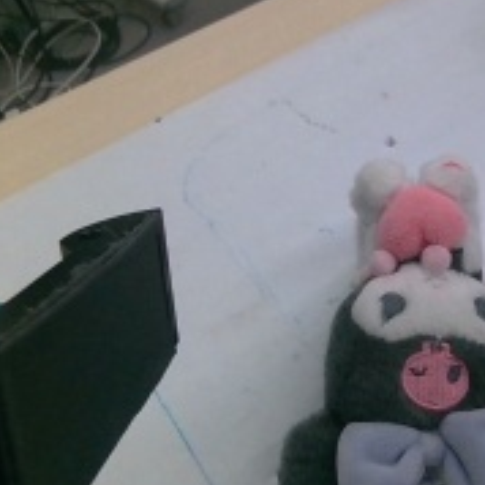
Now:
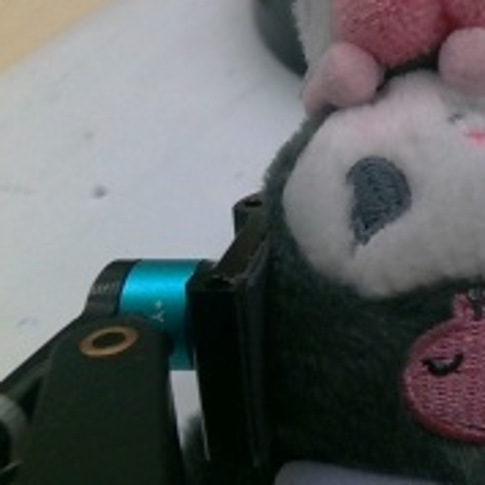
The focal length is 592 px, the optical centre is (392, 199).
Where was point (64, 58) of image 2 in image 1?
[369, 33]
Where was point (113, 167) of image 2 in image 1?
[403, 124]
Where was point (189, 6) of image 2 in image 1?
[477, 7]
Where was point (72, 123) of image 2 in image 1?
[372, 84]
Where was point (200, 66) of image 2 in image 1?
[484, 56]
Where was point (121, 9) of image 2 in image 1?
[419, 2]
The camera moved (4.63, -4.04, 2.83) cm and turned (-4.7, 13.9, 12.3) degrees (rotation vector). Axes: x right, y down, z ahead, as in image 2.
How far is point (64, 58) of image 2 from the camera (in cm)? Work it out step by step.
Same point in image 1: (369, 33)
Lens distortion: small
Without the rotation = (369, 33) rotated by (4.7, -13.9, -12.3) degrees = (175, -4)
Parallax in x = 175 - 64 = 111 px
Pixels from centre = 175 - 392 = -217 px
Depth = (focal length * move right - pixels from centre * move ahead) / parallax = (592 * 4.63 - (-217) * 2.83) / 111 = (2740.96 - (-614.11)) / 111 = 3355.07 / 111 = 30.2 cm
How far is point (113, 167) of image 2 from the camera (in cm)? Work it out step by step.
Same point in image 1: (403, 124)
Lens distortion: small
Without the rotation = (403, 124) rotated by (4.7, -13.9, -12.3) degrees = (235, 86)
Parallax in x = 235 - 113 = 122 px
Pixels from centre = 235 - 392 = -157 px
Depth = (focal length * move right - pixels from centre * move ahead) / parallax = (592 * 4.63 - (-157) * 2.83) / 122 = (2740.96 - (-444.31)) / 122 = 3185.27 / 122 = 26.1 cm
